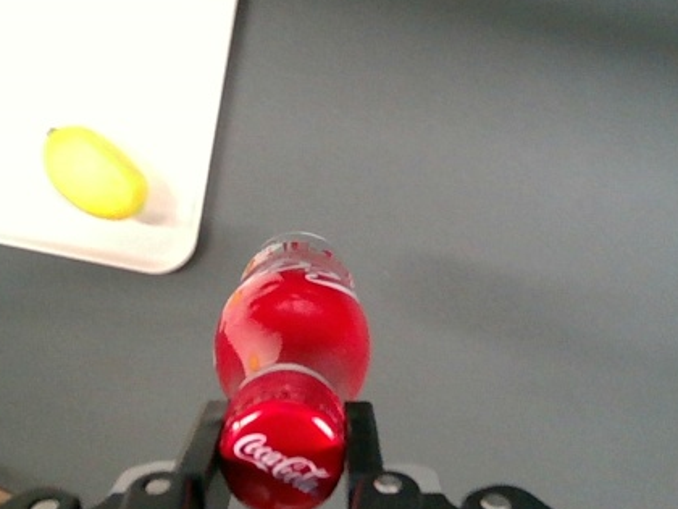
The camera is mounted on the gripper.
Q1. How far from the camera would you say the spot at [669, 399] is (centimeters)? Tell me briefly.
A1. From the viewpoint of this photo, the spot at [669, 399] is 53.8 centimeters away.

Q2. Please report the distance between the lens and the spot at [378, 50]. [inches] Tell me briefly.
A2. In this image, the depth of the spot at [378, 50] is roughly 18.0 inches.

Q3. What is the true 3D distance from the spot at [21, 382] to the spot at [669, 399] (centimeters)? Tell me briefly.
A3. Measured point to point, the spot at [21, 382] and the spot at [669, 399] are 54.6 centimeters apart.

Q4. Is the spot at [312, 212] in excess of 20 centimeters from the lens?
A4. Yes

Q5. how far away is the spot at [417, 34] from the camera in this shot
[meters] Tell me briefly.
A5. The estimated depth of the spot at [417, 34] from the camera is 0.456 meters.

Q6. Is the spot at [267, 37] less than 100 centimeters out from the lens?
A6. Yes

